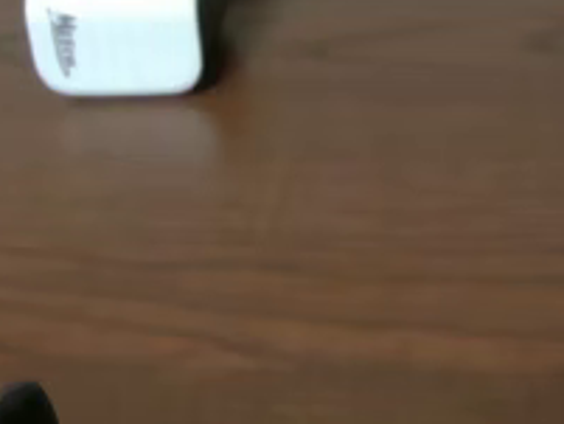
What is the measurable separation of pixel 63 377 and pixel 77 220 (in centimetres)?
9.5

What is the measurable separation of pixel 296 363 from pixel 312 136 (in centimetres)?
15.0

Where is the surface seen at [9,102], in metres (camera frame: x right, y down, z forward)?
(-0.139, -0.060, 0.522)

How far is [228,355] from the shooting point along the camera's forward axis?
0.344m

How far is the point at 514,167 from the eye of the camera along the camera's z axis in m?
0.411

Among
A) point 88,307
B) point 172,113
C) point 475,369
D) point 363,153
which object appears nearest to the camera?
point 475,369

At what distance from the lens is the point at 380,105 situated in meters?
0.472

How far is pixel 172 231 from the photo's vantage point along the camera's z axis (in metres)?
0.409

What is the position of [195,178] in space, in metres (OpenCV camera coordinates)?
(-0.038, -0.016, 0.441)

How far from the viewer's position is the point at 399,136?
44.5 centimetres

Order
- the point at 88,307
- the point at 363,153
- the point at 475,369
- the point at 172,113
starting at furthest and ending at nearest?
the point at 172,113 > the point at 363,153 > the point at 88,307 > the point at 475,369

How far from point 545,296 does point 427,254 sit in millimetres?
53

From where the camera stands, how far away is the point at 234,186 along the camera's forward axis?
0.430 m

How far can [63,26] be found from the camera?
0.488 meters

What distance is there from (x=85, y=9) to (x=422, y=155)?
0.186 metres

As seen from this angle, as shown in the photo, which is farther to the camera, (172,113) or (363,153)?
(172,113)

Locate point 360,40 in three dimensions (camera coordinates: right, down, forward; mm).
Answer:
(46, -101, 536)

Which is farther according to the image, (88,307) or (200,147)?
(200,147)

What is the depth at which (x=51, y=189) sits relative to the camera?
0.448 metres

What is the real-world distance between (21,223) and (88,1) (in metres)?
0.120

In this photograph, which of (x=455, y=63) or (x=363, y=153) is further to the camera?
(x=455, y=63)

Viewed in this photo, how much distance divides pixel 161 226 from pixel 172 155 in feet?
0.178

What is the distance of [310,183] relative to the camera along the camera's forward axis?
424 mm
